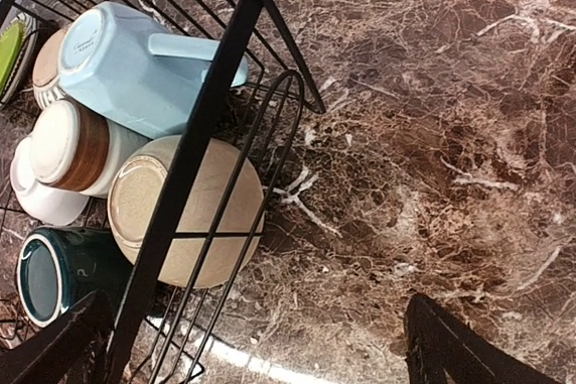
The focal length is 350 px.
[request] What is the current distance between the fingertips and the white bowl located at (55, 207)? Give it in cm.
[reply] 26.9cm in a straight line.
[request] In this image, how far are the gripper's fingertips from the beige bowl located at (140, 179)? Give it in cm.
[reply] Approximately 13.8cm.
